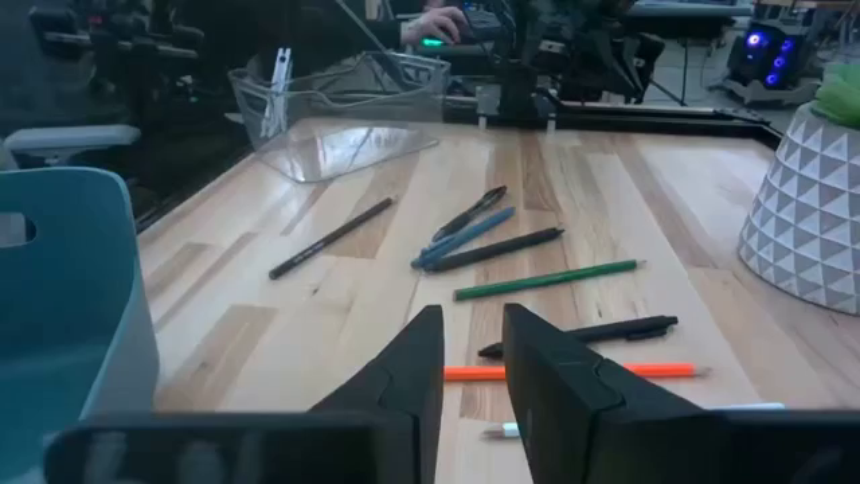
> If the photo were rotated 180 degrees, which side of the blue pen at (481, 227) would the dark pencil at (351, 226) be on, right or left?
right
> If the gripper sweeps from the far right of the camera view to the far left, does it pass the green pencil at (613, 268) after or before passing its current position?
before
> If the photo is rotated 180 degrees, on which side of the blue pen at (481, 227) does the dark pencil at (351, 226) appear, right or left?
right
